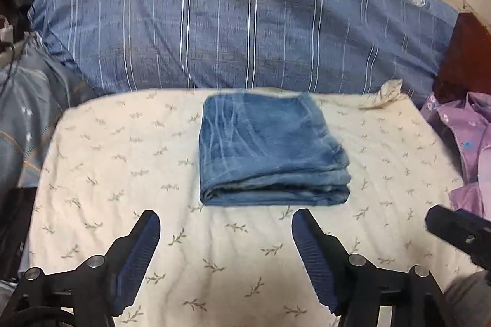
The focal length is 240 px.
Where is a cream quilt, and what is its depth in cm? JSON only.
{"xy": [129, 180], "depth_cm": 32.7}
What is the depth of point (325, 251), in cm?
7.9
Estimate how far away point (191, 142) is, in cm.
38.8
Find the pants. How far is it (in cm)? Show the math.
Location: (270, 149)
Opposite edges: (198, 149), (344, 149)
Span in pixels = 344 - 198 = 146 px
Real span ≈ 20.5 cm
Distance = focal length · real span / span in pixels = 240 · 20.5 / 146 = 33.7 cm
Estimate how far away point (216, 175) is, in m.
0.290
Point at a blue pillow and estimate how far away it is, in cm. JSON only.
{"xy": [242, 21], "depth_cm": 50.7}
